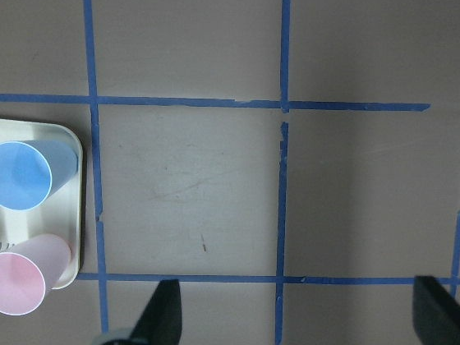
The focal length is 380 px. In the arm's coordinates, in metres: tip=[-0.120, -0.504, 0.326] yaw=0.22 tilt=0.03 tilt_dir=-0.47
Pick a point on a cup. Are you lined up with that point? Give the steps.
Cup: pixel (20, 293)
Going straight down, the gripper lands at: (270, 159)
Offset right in the image ≈ -0.310 m
Offset up in the image ≈ -0.148 m
Image right, in the arm's axes = (cos(yaw), sin(yaw)) = (cos(0.22), sin(0.22)) = (0.976, 0.218)
Image up, in the arm's axes = (-sin(yaw), cos(yaw)) = (-0.218, 0.976)
Move = offset right × image right + offset up × image up = -0.310 × (0.976, 0.218) + (-0.148) × (-0.218, 0.976) = (-0.270, -0.212) m
New position = tip + move = (-0.120, -0.504) + (-0.270, -0.212) = (-0.390, -0.716) m
Distance to move = √((-0.270)² + (-0.212)²) = 0.343 m
Lined up (within 0.02 m)? 0.343 ≥ 0.02, so no
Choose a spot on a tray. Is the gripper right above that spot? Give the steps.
Tray: pixel (57, 217)
Going straight down, the gripper lands at: (270, 159)
Offset right in the image ≈ -0.282 m
Offset up in the image ≈ -0.068 m
Image right, in the arm's axes = (cos(yaw), sin(yaw)) = (cos(0.22), sin(0.22)) = (0.976, 0.218)
Image up, in the arm's axes = (-sin(yaw), cos(yaw)) = (-0.218, 0.976)
Move = offset right × image right + offset up × image up = -0.282 × (0.976, 0.218) + (-0.068) × (-0.218, 0.976) = (-0.260, -0.128) m
New position = tip + move = (-0.120, -0.504) + (-0.260, -0.128) = (-0.380, -0.632) m
Distance to move = √((-0.260)² + (-0.128)²) = 0.290 m
Lined up (within 0.02 m)? 0.290 ≥ 0.02, so no
